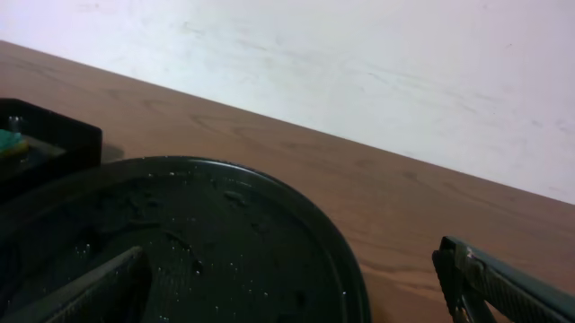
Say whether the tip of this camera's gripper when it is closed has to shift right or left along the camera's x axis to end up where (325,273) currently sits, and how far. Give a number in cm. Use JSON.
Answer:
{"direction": "right", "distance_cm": 4.2}

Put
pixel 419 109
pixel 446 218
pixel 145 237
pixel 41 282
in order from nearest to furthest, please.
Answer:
pixel 41 282 → pixel 145 237 → pixel 446 218 → pixel 419 109

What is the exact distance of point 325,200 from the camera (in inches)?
16.47

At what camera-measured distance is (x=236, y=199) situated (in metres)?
0.374

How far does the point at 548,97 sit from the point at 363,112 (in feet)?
0.995

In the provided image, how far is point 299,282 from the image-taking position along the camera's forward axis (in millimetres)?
285

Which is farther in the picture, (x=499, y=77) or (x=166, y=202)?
(x=499, y=77)

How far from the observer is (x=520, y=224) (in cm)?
45.9

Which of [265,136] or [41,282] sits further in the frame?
[265,136]

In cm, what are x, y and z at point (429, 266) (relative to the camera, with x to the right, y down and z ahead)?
(17.0, 12.6, 34.2)

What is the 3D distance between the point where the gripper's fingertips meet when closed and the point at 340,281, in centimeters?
22.2

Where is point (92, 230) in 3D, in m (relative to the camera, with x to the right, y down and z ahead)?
(-0.194, 0.071, 0.292)

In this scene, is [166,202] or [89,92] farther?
[89,92]

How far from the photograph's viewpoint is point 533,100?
1.623ft

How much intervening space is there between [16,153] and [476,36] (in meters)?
0.689

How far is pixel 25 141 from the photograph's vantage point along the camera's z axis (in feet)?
1.194

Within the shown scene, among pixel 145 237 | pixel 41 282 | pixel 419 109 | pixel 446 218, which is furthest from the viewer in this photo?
pixel 419 109

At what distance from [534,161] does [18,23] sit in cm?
120.2

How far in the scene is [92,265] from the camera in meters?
0.260

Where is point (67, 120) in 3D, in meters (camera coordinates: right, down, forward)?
(-0.290, -0.053, 0.385)

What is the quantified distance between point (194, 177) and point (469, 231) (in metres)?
0.399

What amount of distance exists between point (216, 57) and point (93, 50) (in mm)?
331

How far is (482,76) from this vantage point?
501mm

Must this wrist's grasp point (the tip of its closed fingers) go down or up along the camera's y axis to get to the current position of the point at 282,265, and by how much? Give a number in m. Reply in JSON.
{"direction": "down", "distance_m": 0.073}

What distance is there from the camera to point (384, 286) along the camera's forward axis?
0.305 m

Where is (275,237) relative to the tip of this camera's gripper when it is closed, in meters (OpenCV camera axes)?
(-0.011, 0.053, 0.236)

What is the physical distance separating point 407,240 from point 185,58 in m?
0.568
